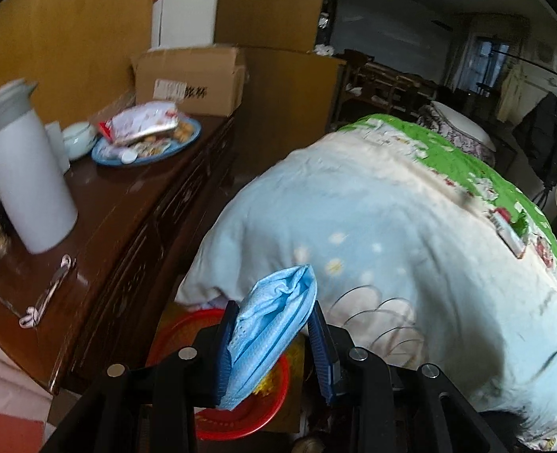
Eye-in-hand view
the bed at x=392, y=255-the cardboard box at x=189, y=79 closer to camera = The bed.
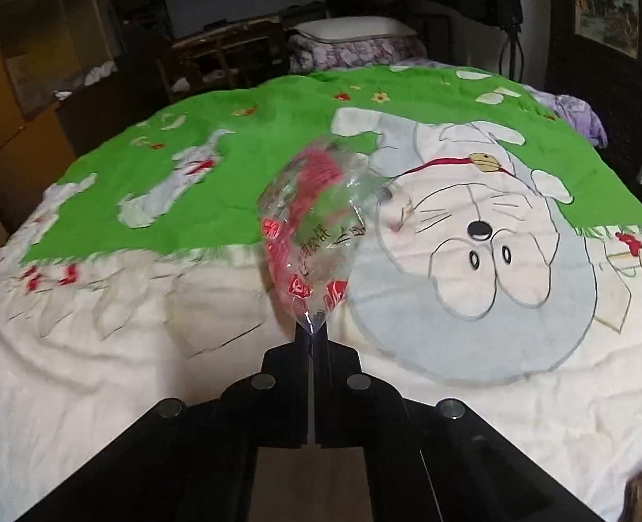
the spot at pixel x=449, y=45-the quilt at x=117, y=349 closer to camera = The quilt at x=117, y=349.
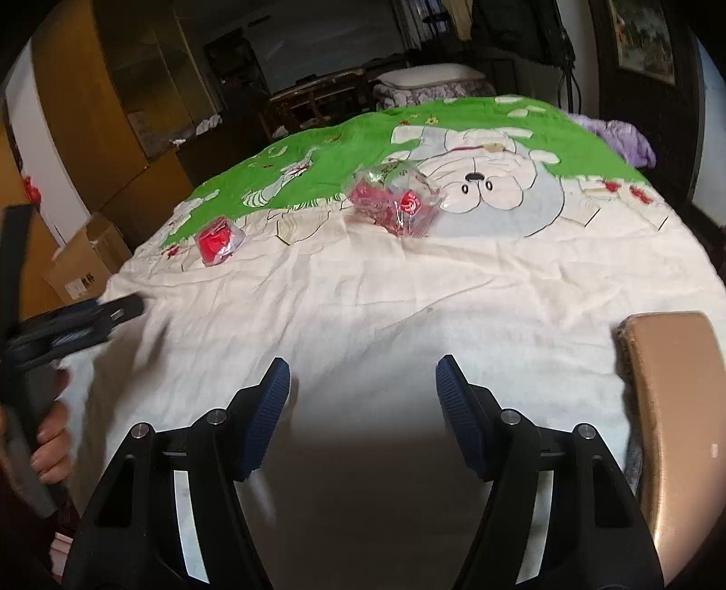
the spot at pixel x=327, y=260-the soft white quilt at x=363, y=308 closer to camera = The soft white quilt at x=363, y=308.
